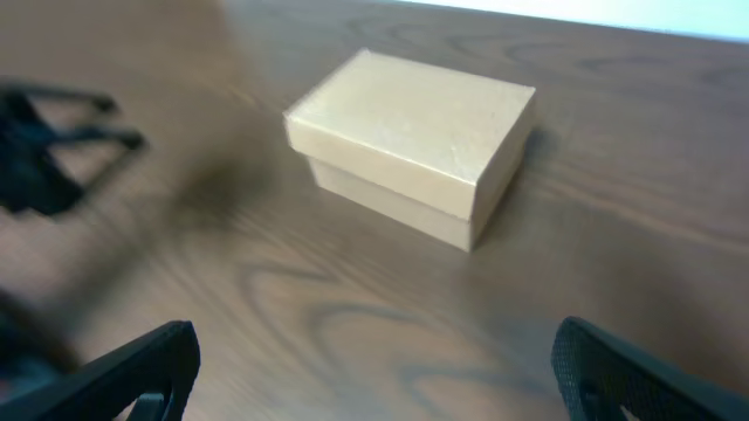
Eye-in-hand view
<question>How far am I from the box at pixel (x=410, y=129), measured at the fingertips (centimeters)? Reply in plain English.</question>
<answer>Straight-line range from the fingertips to the box at pixel (x=410, y=129): 25.8 cm.</answer>
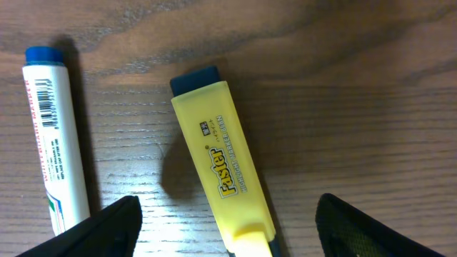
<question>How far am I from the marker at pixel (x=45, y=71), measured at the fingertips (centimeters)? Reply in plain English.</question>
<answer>Straight-line range from the fingertips to the marker at pixel (x=45, y=71): 9.8 cm.</answer>
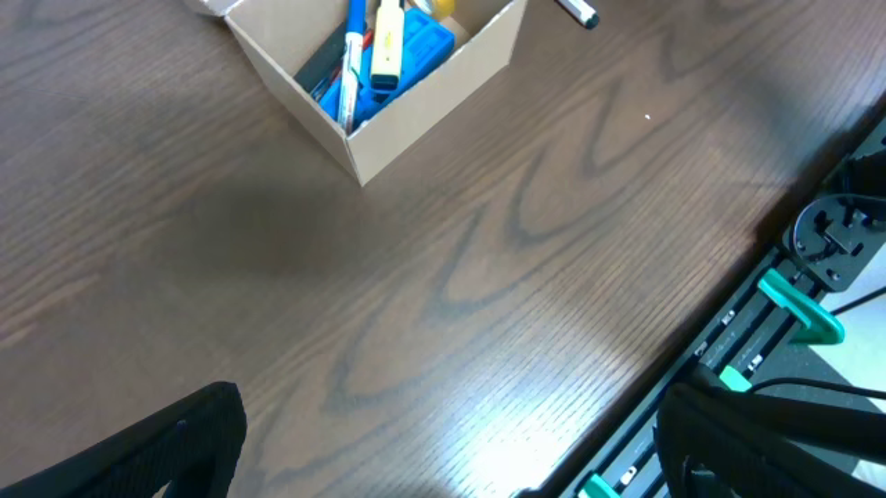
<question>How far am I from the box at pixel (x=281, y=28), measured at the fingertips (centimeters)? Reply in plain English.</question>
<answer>Straight-line range from the fingertips to the box at pixel (x=281, y=28): 38.3 cm.</answer>
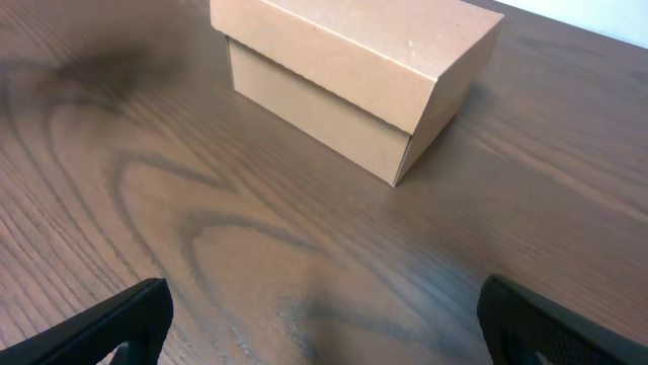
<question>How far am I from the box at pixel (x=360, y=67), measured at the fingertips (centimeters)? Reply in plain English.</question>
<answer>Straight-line range from the fingertips to the box at pixel (x=360, y=67): 16.3 cm.</answer>
